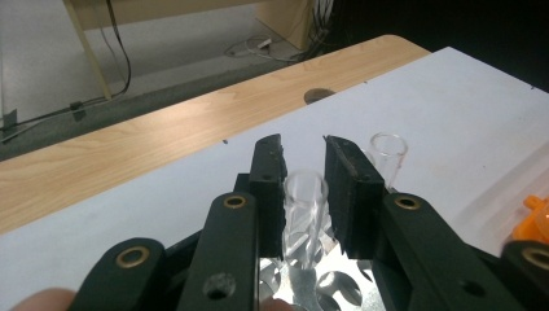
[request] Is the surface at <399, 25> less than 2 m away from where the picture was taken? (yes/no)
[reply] yes
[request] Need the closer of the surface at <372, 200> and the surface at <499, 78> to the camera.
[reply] surface at <372, 200>
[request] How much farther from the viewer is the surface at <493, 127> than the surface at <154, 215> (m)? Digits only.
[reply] 0.098
